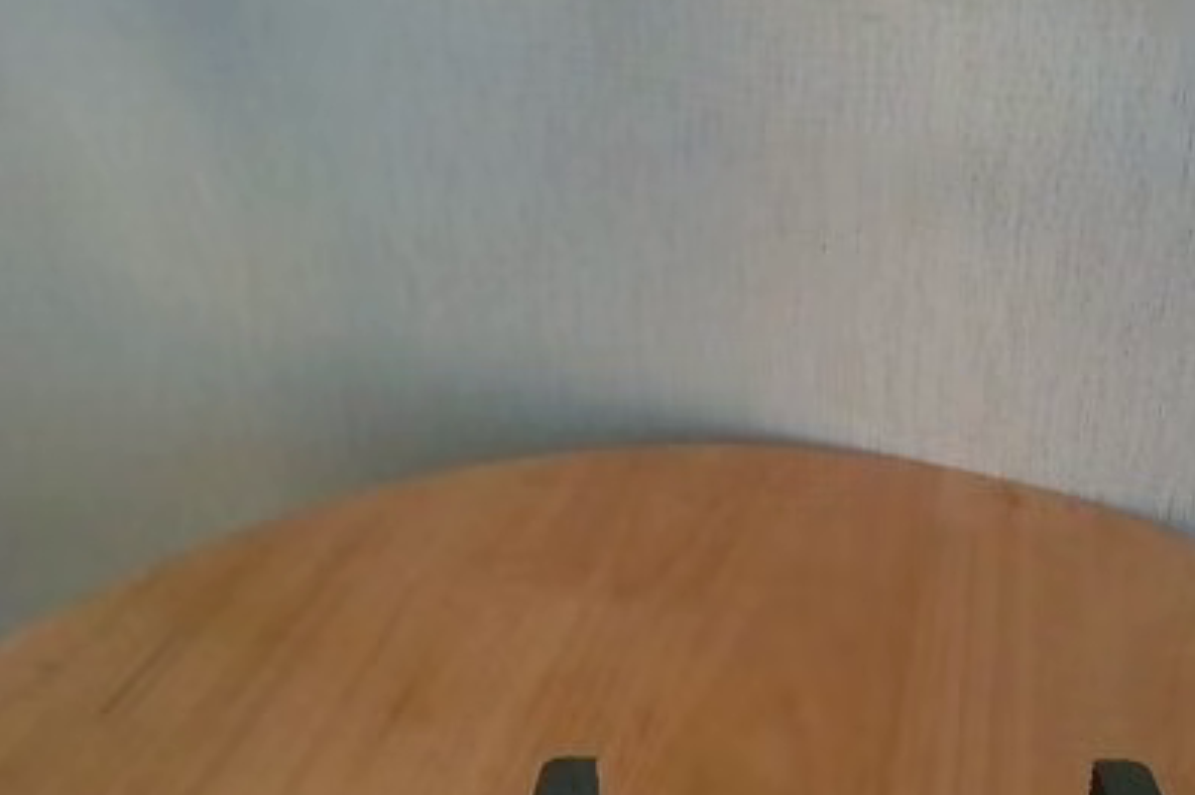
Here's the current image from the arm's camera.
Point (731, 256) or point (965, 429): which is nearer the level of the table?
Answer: Point (965, 429)
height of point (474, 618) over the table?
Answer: About 0 millimeters
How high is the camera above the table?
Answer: About 279 millimeters
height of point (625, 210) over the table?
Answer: About 96 millimeters
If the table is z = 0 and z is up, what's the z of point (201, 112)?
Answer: About 119 millimeters
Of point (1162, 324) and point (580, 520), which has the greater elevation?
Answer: Point (1162, 324)
